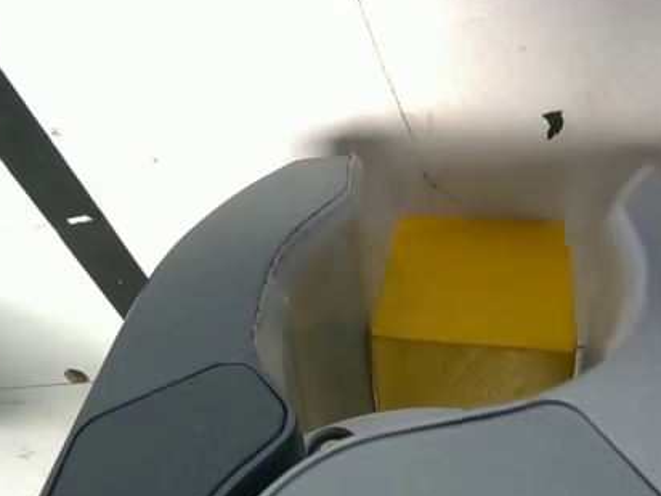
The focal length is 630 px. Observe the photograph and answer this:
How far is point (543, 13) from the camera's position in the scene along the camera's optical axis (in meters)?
0.116

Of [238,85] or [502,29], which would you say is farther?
[238,85]

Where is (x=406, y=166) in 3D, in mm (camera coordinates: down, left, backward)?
(-19, -18, -145)

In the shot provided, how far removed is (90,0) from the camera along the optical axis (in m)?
0.137

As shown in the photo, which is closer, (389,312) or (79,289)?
(389,312)

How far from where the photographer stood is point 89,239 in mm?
187

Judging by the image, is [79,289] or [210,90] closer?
[210,90]

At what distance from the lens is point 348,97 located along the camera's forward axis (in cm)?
13.7

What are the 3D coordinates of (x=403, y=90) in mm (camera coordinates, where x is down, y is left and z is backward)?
(-34, -16, -133)

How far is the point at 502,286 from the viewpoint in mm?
128

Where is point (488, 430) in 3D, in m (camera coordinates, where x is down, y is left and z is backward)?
(0.018, -0.015, -0.061)

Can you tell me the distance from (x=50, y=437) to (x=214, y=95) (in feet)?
0.640

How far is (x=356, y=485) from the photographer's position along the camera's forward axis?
2.30 inches

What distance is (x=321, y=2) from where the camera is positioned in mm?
125

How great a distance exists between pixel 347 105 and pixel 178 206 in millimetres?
58

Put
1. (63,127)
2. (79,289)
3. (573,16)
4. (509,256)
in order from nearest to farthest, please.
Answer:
(573,16) < (509,256) < (63,127) < (79,289)

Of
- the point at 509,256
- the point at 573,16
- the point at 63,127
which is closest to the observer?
the point at 573,16

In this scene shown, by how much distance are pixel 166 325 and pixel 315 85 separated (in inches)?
2.85

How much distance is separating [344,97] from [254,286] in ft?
0.213

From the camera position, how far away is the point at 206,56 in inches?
5.47

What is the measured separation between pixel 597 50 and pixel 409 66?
3.7 cm

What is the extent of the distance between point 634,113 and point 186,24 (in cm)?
9.6

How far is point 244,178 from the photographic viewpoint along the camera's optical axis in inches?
6.25
